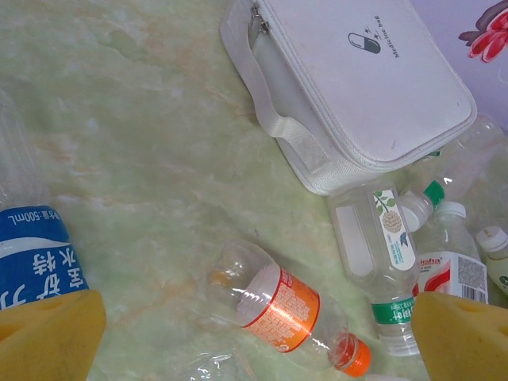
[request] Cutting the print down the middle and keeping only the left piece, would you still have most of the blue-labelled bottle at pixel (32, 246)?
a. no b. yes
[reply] b
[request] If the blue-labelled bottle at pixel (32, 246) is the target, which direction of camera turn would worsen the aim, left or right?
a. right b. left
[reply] a
